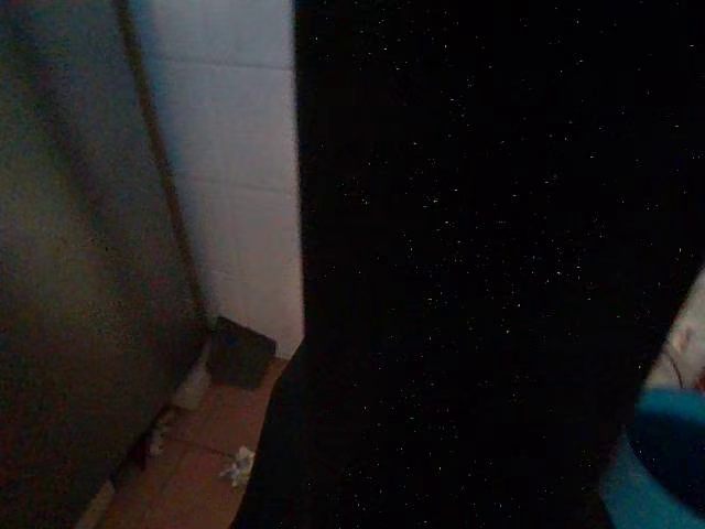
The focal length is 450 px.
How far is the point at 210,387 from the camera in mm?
1055

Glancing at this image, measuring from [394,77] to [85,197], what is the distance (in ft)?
2.401

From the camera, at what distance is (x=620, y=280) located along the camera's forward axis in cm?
6.2

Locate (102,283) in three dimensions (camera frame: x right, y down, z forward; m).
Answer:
(-0.412, 0.042, 0.732)

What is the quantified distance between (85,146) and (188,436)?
0.619 m

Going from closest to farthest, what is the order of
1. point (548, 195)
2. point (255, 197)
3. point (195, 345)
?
point (548, 195)
point (255, 197)
point (195, 345)

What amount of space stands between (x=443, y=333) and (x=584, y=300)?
20 mm

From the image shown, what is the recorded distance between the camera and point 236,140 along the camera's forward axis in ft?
2.738

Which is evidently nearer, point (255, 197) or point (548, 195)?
point (548, 195)

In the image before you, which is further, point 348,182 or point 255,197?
point 255,197

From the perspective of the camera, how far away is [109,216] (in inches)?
28.32

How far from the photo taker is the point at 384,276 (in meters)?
0.074

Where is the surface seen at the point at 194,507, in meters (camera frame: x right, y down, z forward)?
(-0.298, 0.464, 0.832)

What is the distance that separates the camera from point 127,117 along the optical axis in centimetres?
71.9

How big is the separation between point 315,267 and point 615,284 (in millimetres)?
42

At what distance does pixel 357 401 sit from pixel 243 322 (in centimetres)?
110.4

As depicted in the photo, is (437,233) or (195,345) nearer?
(437,233)

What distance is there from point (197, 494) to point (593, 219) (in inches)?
38.24

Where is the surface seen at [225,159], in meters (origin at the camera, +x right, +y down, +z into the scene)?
(-0.250, -0.191, 0.867)

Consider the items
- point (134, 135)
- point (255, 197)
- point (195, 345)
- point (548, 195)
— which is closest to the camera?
point (548, 195)

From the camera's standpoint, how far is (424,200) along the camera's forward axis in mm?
71

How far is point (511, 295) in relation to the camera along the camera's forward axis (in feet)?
0.221

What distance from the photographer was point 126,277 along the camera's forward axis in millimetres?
780
